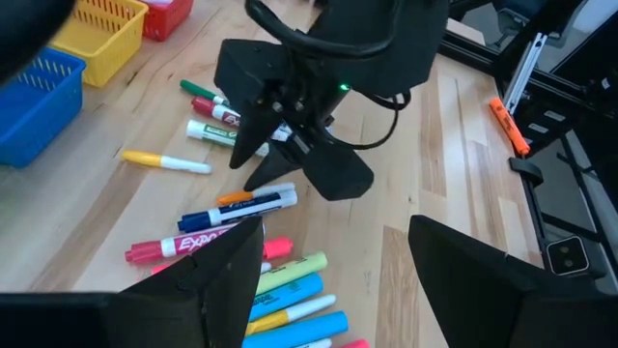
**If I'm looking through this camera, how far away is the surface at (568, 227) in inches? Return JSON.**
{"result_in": 73.3}

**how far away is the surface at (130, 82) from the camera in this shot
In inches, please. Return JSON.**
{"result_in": 14.8}

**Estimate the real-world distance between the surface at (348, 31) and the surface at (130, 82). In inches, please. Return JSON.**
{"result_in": 12.8}

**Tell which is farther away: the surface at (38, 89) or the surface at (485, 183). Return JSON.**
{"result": "surface at (485, 183)"}

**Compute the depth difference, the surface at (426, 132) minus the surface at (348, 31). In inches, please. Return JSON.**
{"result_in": 13.1}

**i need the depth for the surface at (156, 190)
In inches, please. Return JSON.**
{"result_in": 12.3}

